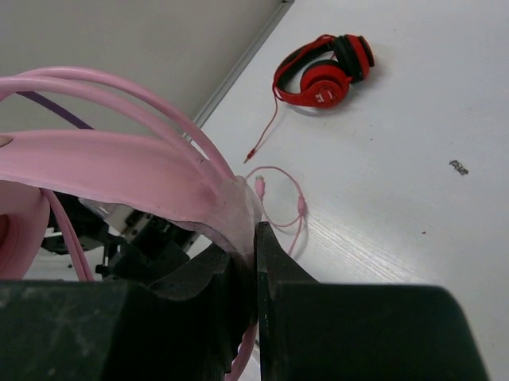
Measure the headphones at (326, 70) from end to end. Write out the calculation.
Real size: about 18.8 cm
Edge pixels: (278, 98), (369, 47)
Apparent size = sqrt((369 - 278)^2 + (98 - 47)^2) = 104 px
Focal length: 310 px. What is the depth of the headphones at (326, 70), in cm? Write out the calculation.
Depth = focal length * real size / apparent size = 310 * 18.8 / 104 = 56.0 cm
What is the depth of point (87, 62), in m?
0.636
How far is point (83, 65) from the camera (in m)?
0.632
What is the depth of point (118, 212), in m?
0.331
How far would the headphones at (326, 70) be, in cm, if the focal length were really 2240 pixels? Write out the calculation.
Depth = focal length * real size / apparent size = 2240 * 18.8 / 104 = 404.9 cm
